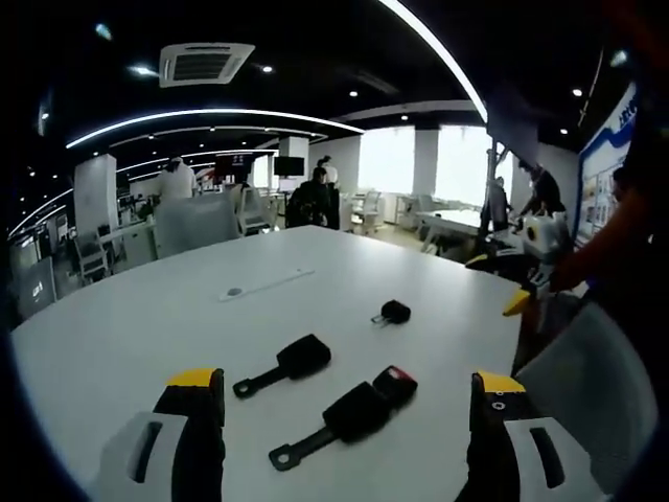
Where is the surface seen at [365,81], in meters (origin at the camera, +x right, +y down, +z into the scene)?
(0.388, -3.564, 3.121)

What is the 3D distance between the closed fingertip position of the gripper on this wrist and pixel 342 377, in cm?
20.0

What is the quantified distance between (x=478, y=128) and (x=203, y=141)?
701.5 cm

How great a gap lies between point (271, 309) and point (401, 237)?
3.762 metres

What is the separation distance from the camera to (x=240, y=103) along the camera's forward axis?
3417mm

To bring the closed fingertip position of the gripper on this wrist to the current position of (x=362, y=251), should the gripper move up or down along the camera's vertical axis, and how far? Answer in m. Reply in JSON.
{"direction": "up", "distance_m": 0.117}

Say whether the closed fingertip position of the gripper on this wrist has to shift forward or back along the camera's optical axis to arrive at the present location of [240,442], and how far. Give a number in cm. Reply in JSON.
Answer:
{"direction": "forward", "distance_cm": 5.8}

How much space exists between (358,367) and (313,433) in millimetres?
127

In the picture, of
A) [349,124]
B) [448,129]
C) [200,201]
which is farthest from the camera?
[349,124]

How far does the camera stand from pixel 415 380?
0.924 feet

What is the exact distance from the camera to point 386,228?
15.226ft

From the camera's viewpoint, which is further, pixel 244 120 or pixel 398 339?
pixel 244 120

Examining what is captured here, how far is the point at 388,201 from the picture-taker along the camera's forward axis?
4773 millimetres

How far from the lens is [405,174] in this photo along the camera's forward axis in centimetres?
464.5

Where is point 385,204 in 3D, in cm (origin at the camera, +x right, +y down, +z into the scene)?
(91.1, -142.8, 483.6)

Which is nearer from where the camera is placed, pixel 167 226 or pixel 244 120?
pixel 167 226

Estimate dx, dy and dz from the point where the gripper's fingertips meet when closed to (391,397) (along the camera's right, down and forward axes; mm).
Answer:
(54, 103, 121)

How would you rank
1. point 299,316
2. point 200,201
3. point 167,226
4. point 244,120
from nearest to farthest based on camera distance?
point 299,316, point 167,226, point 200,201, point 244,120

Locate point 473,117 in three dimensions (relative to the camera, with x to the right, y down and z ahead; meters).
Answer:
(2.662, -3.118, 3.260)

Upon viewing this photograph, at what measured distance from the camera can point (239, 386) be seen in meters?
0.250

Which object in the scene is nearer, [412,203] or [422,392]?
[422,392]

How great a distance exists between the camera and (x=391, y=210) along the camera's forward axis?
4.727 meters

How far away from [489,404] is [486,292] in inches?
22.90

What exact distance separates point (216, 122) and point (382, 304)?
19.577 ft

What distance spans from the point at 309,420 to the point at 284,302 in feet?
0.947

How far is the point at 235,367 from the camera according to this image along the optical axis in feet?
0.935

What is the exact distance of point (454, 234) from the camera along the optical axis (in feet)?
8.013
